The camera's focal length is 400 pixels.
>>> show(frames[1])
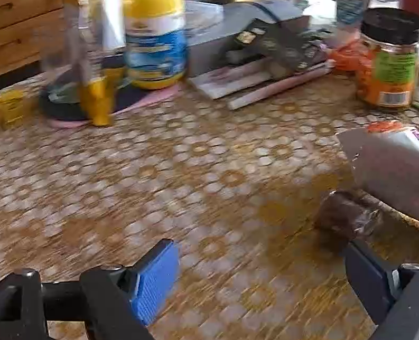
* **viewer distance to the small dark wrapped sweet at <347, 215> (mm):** 218
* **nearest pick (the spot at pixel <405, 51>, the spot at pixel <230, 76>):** spot at pixel <405, 51>
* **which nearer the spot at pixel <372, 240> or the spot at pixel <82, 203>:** spot at pixel <372, 240>
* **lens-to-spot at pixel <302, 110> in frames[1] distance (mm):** 353
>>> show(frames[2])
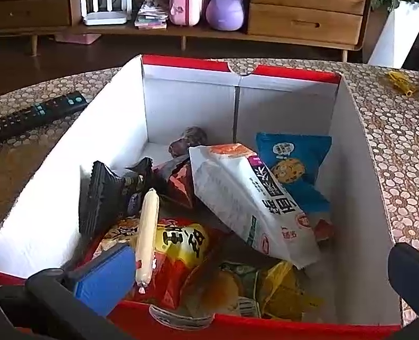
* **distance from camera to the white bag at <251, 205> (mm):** 270
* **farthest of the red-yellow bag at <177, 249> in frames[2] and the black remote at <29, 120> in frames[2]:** black remote
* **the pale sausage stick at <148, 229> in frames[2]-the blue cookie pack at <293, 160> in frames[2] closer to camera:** pale sausage stick
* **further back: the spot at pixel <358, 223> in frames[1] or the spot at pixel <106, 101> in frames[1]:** spot at pixel <106, 101> in frames[1]
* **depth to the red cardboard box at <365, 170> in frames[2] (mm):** 259
